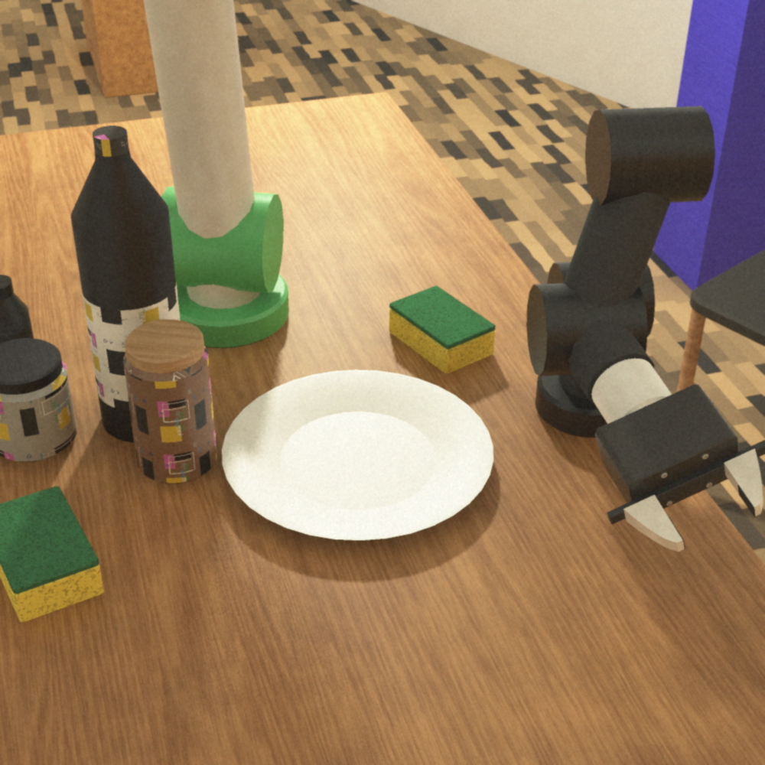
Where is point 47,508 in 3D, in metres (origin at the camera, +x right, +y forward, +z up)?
(-0.294, 1.086, -0.111)

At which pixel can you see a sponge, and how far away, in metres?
(441, 329), 1.329 metres

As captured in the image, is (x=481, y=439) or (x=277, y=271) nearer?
(x=481, y=439)

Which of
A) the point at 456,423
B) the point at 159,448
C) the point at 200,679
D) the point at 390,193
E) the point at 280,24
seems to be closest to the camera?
the point at 200,679

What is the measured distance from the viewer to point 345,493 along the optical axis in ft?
3.807

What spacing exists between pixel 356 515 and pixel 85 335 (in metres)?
0.435

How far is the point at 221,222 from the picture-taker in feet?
4.248

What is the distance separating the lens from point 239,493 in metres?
1.138

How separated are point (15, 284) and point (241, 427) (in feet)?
1.372

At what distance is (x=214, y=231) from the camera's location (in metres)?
1.303

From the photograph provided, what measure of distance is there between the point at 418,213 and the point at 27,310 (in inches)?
22.36

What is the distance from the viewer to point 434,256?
1.535 metres

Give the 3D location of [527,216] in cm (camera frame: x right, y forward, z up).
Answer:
(41.0, 349.4, 46.8)

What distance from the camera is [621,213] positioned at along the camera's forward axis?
3.329 ft

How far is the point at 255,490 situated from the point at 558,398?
317 millimetres

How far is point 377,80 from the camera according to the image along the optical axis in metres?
4.304

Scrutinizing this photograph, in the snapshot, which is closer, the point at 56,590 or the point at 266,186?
the point at 56,590

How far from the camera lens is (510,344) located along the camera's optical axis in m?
1.376
